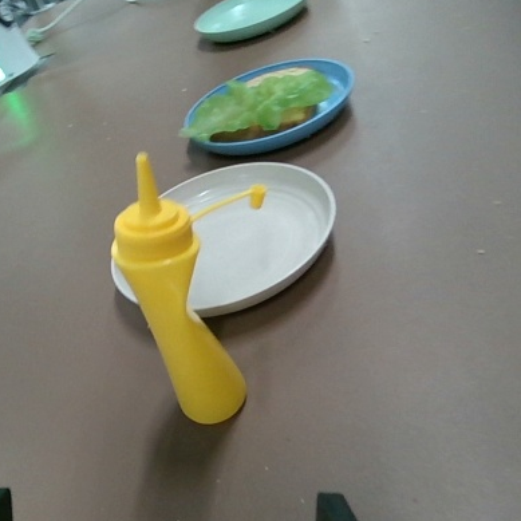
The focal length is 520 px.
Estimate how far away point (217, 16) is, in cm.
94.0
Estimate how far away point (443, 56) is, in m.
0.597
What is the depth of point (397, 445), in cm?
28.9
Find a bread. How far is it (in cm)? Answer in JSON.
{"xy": [299, 114], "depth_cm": 55.4}
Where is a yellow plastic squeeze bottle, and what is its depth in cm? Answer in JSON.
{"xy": [156, 245], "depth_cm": 25.1}
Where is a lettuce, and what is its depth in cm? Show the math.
Position in the image: (243, 107)
Edges: (194, 114), (330, 93)
Size in pixels = √((330 − 194)² + (114 − 93)²) = 138 px
True size ≈ 15.1 cm
Depth = focal length × true size / size in pixels = 520 × 15.1 / 138 = 56.9 cm
